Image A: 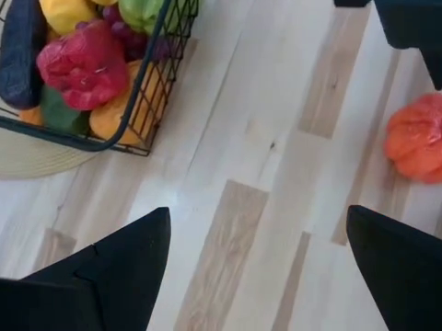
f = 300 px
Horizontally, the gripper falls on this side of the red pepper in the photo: right
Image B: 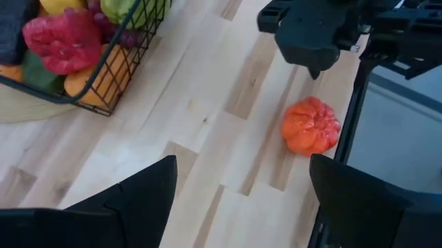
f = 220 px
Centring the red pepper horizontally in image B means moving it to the right.
